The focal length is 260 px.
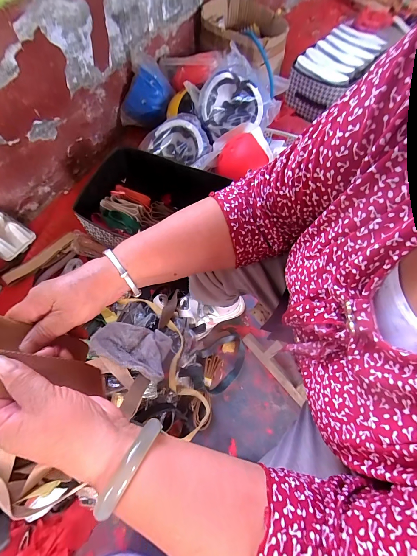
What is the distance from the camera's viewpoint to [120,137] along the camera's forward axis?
3.698 ft

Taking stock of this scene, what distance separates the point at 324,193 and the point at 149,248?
18.6cm

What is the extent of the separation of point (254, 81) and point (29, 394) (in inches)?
45.01

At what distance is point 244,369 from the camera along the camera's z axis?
77.6cm

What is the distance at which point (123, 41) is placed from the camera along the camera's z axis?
0.96 metres

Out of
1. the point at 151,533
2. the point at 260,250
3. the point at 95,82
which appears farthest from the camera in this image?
the point at 95,82

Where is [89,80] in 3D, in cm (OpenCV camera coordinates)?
(-41.5, -68.9, 92.8)

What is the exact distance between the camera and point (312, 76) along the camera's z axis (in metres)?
1.13

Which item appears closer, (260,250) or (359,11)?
(260,250)

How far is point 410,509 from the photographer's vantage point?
0.574 ft

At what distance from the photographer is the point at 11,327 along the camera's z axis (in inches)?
10.19

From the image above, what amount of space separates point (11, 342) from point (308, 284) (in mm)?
313

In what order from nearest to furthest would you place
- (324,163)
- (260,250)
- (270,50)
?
(324,163) < (260,250) < (270,50)

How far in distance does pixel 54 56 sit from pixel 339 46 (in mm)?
1174

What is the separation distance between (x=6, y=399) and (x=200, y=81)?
4.117 ft

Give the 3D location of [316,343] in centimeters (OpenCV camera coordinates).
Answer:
(11.9, 7.2, 29.2)

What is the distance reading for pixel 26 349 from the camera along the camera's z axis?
0.837ft

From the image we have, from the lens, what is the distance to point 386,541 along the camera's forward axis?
17.0 cm

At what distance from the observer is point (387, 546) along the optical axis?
16.8cm

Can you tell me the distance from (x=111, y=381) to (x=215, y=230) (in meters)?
0.47

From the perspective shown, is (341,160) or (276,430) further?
(276,430)

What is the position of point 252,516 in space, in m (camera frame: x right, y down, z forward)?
(0.033, 0.179, 0.199)

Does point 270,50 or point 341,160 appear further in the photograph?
point 270,50
